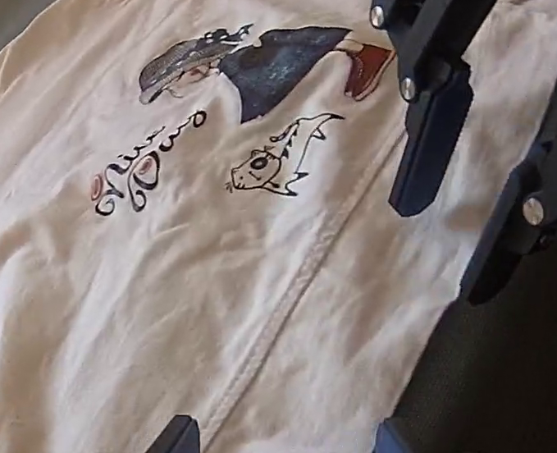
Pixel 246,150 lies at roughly 29.6 centimeters from the camera.
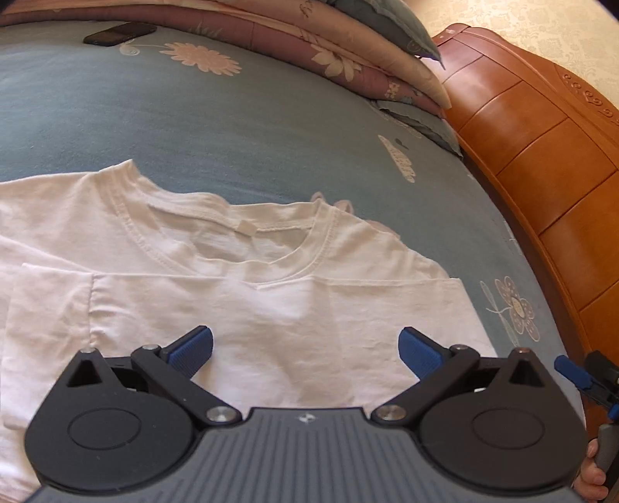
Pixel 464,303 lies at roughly 30.8 centimeters from the camera.
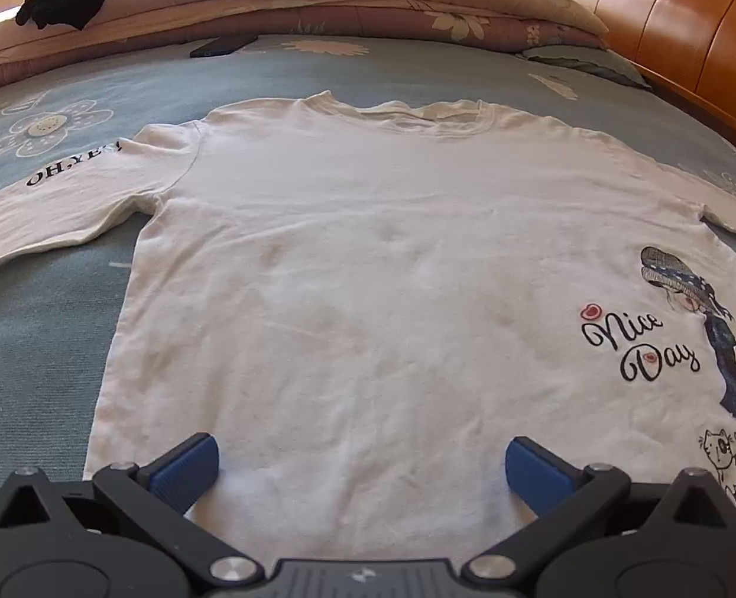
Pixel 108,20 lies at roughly 66.2 centimeters from the camera.
